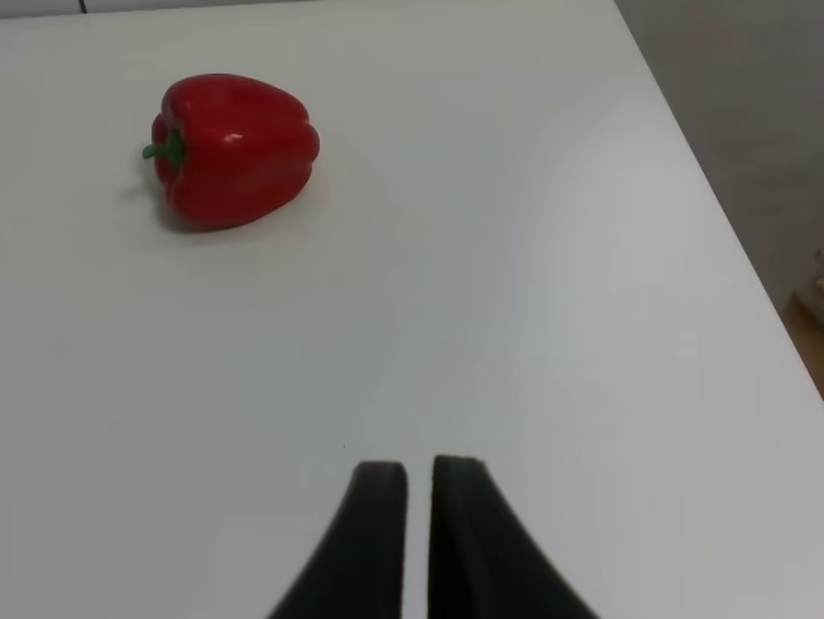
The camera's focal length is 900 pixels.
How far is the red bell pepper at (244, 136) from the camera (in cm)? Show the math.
Physical span ≈ 9.1 cm
Edges: (159, 181), (303, 105)
Span in pixels = √((303 − 159)² + (181 − 105)²) = 163 px
Distance = focal length × physical span / span in pixels = 900 × 9.1 / 163 = 50.2 cm
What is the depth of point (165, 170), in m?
0.505
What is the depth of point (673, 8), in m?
0.742
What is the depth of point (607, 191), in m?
0.554
